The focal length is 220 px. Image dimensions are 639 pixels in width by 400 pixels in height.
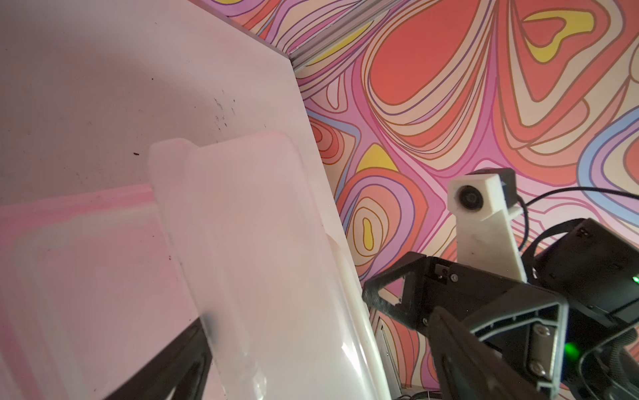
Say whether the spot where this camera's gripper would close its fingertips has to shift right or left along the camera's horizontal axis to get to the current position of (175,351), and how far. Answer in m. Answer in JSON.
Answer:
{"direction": "left", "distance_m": 0.045}

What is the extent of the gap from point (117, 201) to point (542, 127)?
0.714 m

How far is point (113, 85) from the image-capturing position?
0.229 metres

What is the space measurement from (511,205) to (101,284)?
1.102 feet

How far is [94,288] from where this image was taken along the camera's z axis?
7.06 inches

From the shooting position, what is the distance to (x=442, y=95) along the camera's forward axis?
530 millimetres

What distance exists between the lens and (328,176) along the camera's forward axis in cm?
69.6

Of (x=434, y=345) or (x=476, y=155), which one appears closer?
(x=434, y=345)

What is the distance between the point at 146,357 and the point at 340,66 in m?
0.665

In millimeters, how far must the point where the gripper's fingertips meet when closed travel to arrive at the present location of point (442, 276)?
159

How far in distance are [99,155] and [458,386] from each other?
30.0 centimetres

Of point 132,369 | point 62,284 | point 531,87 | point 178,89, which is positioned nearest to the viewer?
point 62,284

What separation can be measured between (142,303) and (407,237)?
584 millimetres

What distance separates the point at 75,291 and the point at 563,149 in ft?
2.493

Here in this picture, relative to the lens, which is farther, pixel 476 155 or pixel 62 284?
pixel 476 155

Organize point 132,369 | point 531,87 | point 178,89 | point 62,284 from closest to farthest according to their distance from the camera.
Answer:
point 62,284 → point 132,369 → point 178,89 → point 531,87

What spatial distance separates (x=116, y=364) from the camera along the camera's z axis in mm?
179

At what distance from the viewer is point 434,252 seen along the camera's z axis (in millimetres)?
601

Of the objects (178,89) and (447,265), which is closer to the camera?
(447,265)

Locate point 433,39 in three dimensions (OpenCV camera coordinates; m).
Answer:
(0.261, -0.341, 0.519)

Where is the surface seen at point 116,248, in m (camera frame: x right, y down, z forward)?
(-0.182, 0.043, 0.197)

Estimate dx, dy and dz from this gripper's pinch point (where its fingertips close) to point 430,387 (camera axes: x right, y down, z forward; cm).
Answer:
(33.6, 49.7, 58.9)

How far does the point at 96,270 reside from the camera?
18.3cm

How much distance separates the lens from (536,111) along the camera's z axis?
1.523ft

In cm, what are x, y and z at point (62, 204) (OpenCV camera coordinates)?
(-20.6, 0.6, 17.7)

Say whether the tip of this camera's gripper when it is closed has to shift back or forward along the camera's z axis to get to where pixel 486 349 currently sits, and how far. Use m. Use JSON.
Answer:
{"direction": "back", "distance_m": 0.024}

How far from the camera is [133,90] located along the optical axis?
24.5cm
